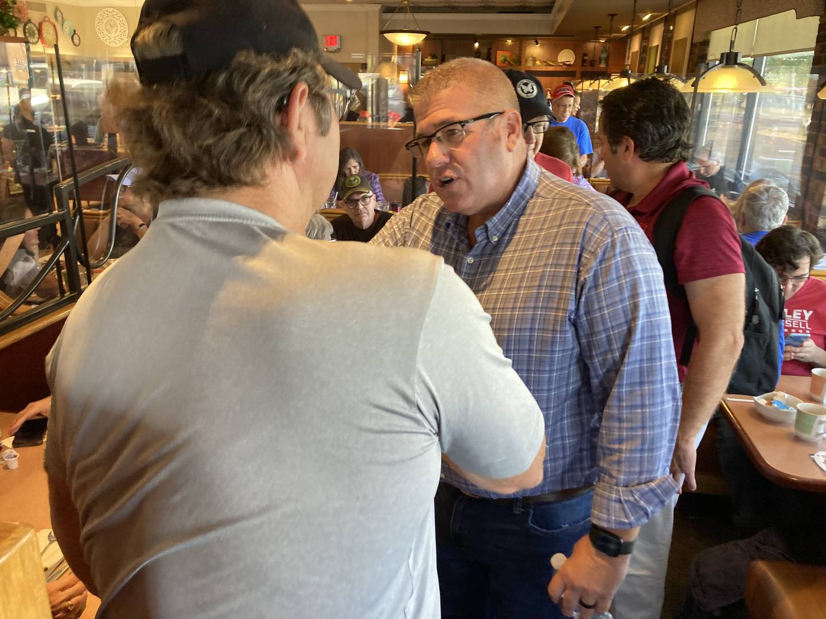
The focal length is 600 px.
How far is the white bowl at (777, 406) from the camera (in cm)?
212.7
